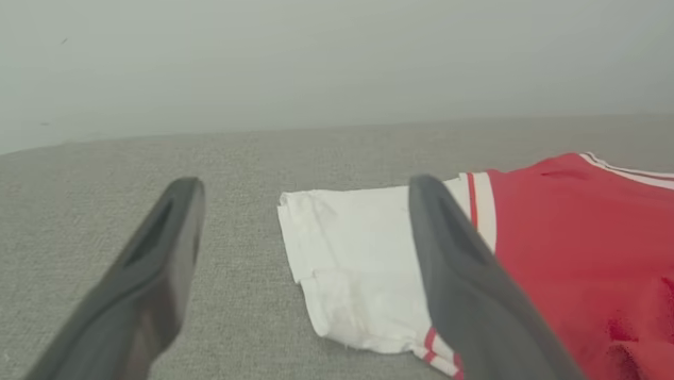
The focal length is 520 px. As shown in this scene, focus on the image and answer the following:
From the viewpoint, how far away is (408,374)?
235 mm

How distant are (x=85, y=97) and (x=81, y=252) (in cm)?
40.1

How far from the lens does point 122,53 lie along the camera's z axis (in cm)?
61.7

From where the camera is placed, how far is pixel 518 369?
0.225 feet

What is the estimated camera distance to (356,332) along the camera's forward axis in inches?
9.94

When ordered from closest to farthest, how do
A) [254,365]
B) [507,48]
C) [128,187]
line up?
[254,365], [128,187], [507,48]

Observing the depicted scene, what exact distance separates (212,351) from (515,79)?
1.709ft

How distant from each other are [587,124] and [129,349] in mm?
445

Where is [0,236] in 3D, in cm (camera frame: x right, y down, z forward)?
(-22.7, 3.2, 34.5)

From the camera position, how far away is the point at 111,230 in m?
0.336

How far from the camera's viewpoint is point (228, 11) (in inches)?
23.15

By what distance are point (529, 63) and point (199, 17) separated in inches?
15.73

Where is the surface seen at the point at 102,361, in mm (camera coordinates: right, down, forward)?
(-30, 22, 68)

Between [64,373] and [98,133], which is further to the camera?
[98,133]

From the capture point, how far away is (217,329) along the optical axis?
26.0 centimetres

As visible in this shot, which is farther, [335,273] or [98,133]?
[98,133]

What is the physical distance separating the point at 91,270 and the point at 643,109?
25.90 inches

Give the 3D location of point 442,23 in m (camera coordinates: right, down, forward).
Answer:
(0.124, -0.195, 0.596)

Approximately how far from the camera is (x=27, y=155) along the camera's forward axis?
47.0 cm

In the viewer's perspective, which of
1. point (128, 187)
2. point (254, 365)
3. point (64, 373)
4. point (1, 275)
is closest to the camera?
point (64, 373)

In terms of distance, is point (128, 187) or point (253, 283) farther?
point (128, 187)

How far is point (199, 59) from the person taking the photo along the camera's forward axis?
0.621 meters

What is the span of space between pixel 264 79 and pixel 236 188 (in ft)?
0.975
